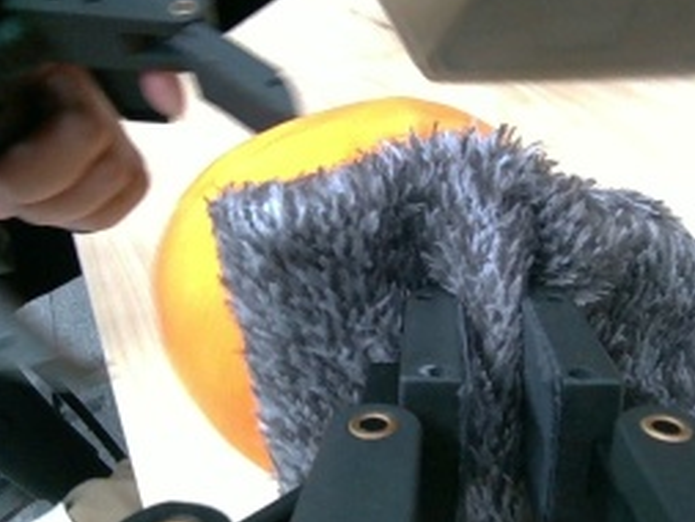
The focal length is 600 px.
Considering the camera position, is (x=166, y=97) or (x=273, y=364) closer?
(x=273, y=364)

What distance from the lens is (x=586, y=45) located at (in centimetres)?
31.0

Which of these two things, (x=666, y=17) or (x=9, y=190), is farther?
(x=666, y=17)

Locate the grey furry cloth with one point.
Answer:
[613,273]

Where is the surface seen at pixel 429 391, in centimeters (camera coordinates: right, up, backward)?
(0.9, -1.5, -6.6)

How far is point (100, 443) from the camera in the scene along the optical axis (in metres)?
0.608

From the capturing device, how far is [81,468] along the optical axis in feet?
1.802

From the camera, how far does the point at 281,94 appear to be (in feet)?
0.514

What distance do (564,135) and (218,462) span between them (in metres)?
0.214

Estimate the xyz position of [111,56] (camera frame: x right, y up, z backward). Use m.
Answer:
(-0.064, 0.056, -0.175)

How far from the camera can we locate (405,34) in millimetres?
344

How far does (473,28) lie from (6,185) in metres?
0.256

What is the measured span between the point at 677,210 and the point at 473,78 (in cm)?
15.7

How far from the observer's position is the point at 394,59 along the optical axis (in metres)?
0.399

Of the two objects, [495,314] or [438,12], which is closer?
[495,314]

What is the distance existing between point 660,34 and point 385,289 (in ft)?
0.916

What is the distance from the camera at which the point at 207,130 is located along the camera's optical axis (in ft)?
1.475

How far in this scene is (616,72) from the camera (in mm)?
292
